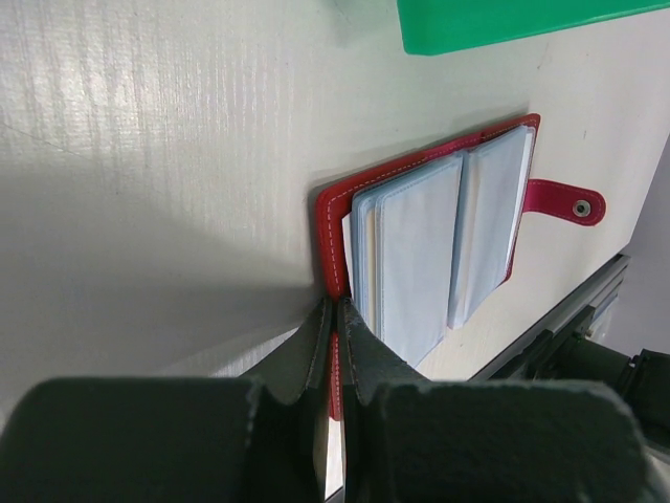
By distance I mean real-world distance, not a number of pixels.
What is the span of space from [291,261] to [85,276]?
0.189 ft

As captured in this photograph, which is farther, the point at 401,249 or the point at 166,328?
the point at 401,249

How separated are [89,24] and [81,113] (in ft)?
0.052

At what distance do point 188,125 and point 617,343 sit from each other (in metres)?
0.824

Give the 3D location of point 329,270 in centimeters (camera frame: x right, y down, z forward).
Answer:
(-0.3, 0.4, 14.2)

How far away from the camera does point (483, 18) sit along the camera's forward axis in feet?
0.295

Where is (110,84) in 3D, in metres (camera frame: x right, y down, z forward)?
(-0.045, -0.034, 0.080)

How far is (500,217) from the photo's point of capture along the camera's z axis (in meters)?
0.226

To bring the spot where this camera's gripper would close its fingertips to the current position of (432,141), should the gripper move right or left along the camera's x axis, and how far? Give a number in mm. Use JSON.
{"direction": "right", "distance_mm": 41}

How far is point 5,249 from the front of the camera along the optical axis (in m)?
0.077

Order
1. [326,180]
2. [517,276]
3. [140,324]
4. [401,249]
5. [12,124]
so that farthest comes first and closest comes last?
[517,276], [401,249], [326,180], [140,324], [12,124]

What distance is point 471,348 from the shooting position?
0.978 ft

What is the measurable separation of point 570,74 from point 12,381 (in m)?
0.306

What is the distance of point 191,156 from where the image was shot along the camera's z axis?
0.096m

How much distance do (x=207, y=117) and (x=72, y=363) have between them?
0.064 m

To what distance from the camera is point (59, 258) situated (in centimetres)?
8.3

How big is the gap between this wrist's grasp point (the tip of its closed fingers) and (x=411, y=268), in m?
0.041

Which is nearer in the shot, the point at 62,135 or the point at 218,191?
the point at 62,135

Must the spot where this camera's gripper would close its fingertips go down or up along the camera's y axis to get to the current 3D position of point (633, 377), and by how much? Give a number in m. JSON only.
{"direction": "down", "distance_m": 0.104}

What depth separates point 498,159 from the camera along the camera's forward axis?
20.0cm

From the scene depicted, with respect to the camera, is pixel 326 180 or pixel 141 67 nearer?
pixel 141 67

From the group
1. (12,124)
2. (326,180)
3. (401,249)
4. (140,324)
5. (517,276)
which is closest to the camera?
(12,124)

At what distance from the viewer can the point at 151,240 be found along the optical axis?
9.6cm

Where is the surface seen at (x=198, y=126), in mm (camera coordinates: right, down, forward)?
(-32, -30, 94)

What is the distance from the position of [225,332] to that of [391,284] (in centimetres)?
6.9

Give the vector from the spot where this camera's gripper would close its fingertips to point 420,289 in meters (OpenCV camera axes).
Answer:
(0.038, -0.003, 0.033)

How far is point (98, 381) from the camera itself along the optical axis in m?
0.033
